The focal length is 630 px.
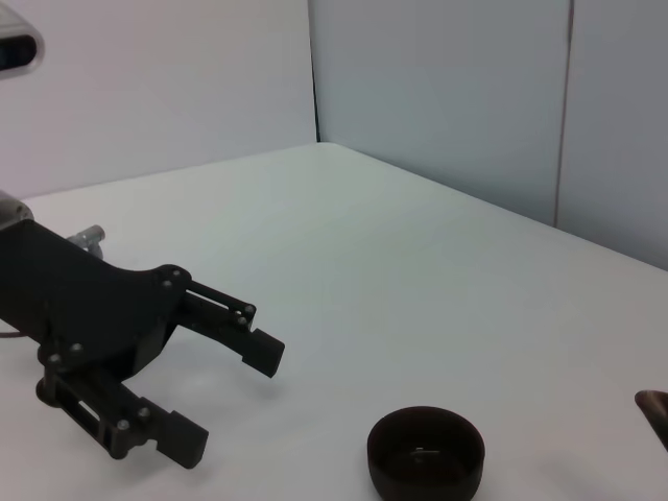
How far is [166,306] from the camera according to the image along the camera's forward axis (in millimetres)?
303

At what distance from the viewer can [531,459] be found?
0.307 meters

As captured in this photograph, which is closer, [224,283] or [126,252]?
[224,283]

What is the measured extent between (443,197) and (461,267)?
165 millimetres

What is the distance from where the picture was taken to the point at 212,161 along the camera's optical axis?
81.0cm

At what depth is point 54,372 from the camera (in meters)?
0.267

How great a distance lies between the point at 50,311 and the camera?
0.917 feet

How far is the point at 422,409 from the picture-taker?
1.033 feet

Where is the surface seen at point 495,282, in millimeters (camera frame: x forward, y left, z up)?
(476, -116, -23)

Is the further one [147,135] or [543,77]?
[147,135]

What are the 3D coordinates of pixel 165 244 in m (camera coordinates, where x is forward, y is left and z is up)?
(0.571, 0.158, 0.006)

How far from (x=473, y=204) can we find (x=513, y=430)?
33.7 centimetres

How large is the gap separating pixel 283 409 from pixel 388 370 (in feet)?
0.226

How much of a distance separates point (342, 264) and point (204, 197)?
23.6 centimetres

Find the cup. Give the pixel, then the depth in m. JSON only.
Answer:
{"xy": [427, 455], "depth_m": 0.311}

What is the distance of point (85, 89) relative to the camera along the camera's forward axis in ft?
2.307

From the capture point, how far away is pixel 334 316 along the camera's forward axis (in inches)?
17.29

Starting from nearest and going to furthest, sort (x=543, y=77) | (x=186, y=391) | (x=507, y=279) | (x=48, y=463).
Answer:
(x=48, y=463) < (x=186, y=391) < (x=507, y=279) < (x=543, y=77)
